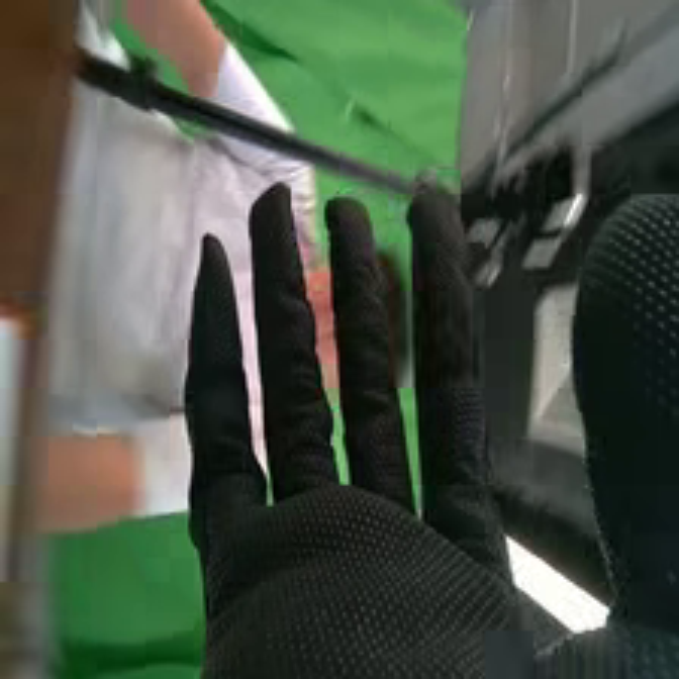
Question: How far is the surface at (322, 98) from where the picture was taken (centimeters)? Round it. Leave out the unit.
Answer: 126

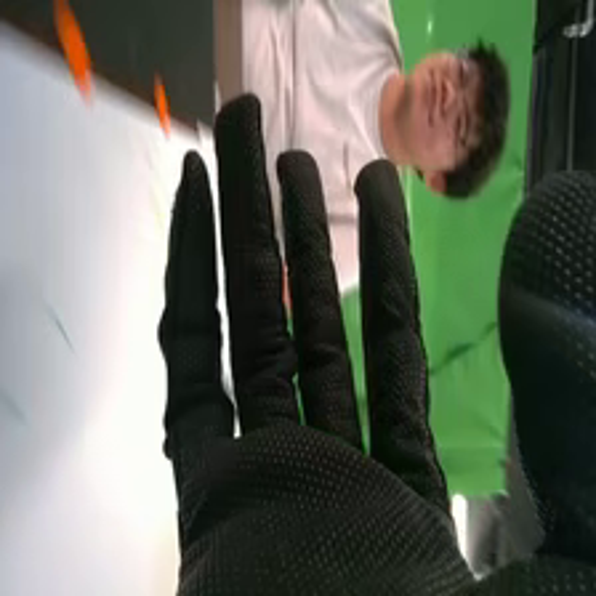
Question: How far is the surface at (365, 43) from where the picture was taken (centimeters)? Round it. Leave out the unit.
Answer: 73

